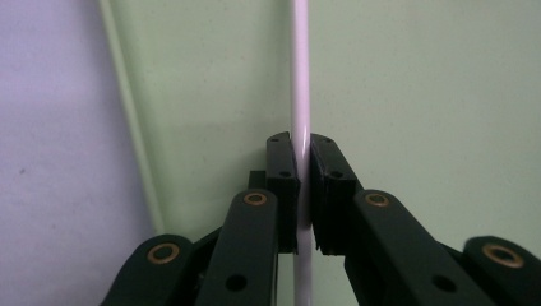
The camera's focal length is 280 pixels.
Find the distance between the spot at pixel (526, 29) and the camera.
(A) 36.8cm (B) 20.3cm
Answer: B
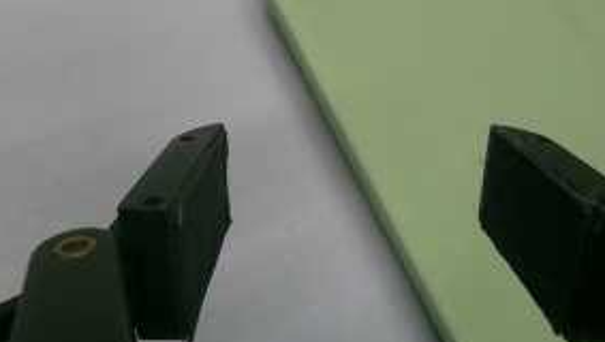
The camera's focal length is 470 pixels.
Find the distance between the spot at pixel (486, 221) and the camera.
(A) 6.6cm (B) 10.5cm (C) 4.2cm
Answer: B
